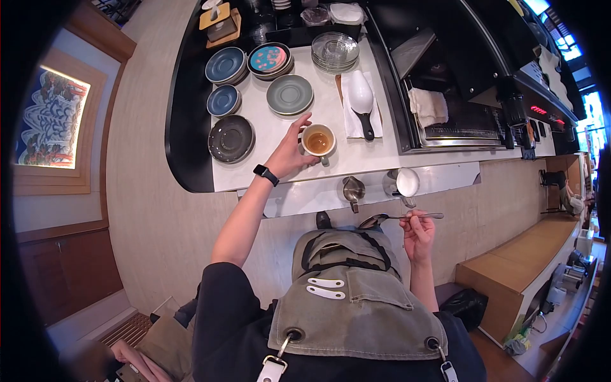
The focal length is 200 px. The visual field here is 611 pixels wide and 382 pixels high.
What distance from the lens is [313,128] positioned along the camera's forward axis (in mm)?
521

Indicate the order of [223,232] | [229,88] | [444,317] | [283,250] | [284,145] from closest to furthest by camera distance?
[444,317] → [223,232] → [284,145] → [229,88] → [283,250]

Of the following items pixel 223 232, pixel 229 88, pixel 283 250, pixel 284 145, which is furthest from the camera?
pixel 283 250

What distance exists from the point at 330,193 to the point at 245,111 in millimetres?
380

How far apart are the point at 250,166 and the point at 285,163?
0.17 m

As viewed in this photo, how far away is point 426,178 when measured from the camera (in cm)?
63.2

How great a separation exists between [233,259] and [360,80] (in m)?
0.57

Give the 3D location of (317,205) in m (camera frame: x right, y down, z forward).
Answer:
(0.014, 0.041, 0.630)

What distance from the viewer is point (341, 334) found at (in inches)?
7.42

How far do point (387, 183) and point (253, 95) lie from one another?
0.53 meters

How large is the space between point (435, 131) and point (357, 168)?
0.25m

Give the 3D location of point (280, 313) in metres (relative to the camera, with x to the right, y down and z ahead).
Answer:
(-0.045, 0.165, 0.229)

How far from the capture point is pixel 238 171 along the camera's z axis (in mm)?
562

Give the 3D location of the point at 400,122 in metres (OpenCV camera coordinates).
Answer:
(0.232, -0.187, 0.463)

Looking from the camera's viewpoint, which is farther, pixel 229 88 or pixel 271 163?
pixel 229 88

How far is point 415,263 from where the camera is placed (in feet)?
1.35

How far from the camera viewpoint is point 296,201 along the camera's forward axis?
63.5 cm

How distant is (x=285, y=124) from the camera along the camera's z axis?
558 millimetres

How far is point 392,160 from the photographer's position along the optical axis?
55.4cm

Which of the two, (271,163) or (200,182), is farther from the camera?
(200,182)

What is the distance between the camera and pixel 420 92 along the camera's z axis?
0.39 meters

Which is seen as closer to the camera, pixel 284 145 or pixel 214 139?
pixel 284 145

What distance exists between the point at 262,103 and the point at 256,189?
306mm
